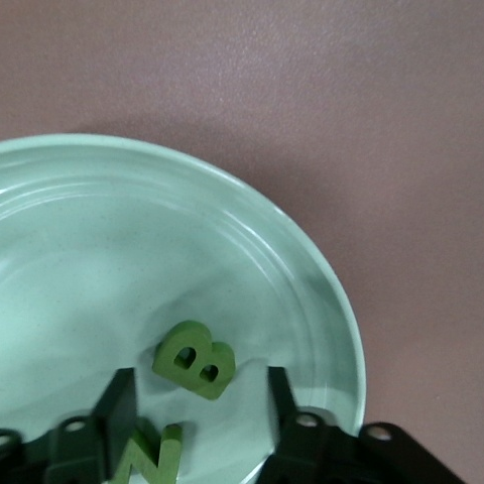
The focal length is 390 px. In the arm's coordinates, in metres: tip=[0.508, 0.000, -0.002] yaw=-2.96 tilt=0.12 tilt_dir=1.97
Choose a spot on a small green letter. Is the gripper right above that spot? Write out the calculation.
Small green letter: at (194, 362)
Going straight down, the gripper lands at: (200, 385)
Error right in the picture ≈ -0.001 m
Error up in the picture ≈ 0.014 m
Picture right, in the arm's axes = (cos(yaw), sin(yaw)) = (cos(-2.96), sin(-2.96)) = (-0.984, -0.181)
Picture up, in the arm's axes = (-sin(yaw), cos(yaw)) = (0.181, -0.984)
Move = error right × picture right + error up × picture up = -0.001 × (-0.984, -0.181) + 0.014 × (0.181, -0.984) = (0.004, -0.014) m
New position = tip + move = (0.508, 0.000) + (0.004, -0.014) = (0.512, -0.014) m
Distance to move = √(0.004² + (-0.014)²) = 0.015 m
Lined up (within 0.02 m)? 0.015 < 0.02, so yes
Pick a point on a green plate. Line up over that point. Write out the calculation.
Green plate: at (56, 251)
Going straight down, the gripper lands at: (200, 385)
Error right in the picture ≈ -0.053 m
Error up in the picture ≈ 0.060 m
Picture right, in the arm's axes = (cos(yaw), sin(yaw)) = (cos(-2.96), sin(-2.96)) = (-0.984, -0.181)
Picture up, in the arm's axes = (-sin(yaw), cos(yaw)) = (0.181, -0.984)
Move = error right × picture right + error up × picture up = -0.053 × (-0.984, -0.181) + 0.060 × (0.181, -0.984) = (0.063, -0.049) m
New position = tip + move = (0.508, 0.000) + (0.063, -0.049) = (0.571, -0.049) m
Distance to move = √(0.063² + (-0.049)²) = 0.080 m
Lined up before the move (within 0.02 m)? 0.080 ≥ 0.02, so no
